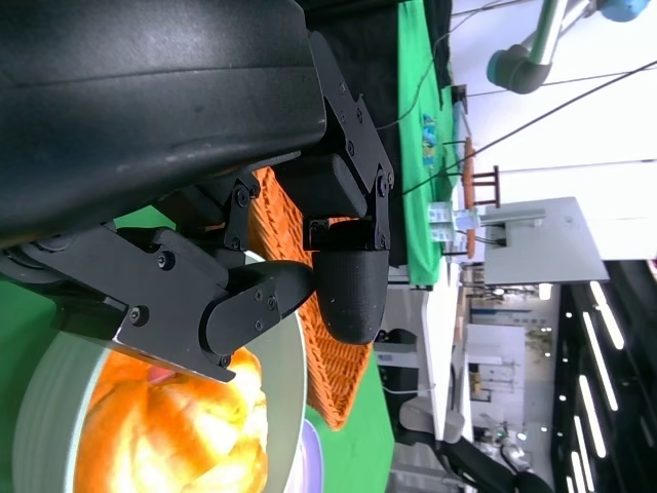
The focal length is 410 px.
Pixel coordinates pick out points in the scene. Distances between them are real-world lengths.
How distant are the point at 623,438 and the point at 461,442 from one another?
4835 millimetres

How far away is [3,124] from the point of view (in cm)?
4.6

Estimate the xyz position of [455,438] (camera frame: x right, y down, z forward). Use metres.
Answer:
(0.532, 0.846, 1.764)

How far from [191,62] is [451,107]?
1.61 m

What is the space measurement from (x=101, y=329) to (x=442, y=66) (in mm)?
1262

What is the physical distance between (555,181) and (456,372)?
1.19m

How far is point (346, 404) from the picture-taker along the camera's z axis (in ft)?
1.41

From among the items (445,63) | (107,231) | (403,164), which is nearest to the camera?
(107,231)

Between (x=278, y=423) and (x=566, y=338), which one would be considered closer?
(x=278, y=423)

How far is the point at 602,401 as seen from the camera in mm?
5132

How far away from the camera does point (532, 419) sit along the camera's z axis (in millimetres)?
5523

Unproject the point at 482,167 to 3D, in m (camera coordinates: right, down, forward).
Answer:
(0.737, -0.397, 1.995)

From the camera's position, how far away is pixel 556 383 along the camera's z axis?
17.388 feet

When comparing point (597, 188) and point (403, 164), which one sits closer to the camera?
point (403, 164)

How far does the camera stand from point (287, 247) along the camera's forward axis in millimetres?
456

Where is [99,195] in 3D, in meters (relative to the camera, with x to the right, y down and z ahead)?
(-0.033, -0.007, 0.056)

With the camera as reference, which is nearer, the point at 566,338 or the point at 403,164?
the point at 403,164

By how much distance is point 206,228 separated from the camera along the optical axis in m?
0.13

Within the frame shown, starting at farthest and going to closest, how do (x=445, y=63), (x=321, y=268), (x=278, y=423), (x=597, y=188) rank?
(x=597, y=188)
(x=445, y=63)
(x=278, y=423)
(x=321, y=268)

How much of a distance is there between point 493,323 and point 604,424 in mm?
1914

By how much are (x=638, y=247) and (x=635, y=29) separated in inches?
40.79

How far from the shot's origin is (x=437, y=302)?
130.3 cm

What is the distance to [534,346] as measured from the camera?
5.23 m
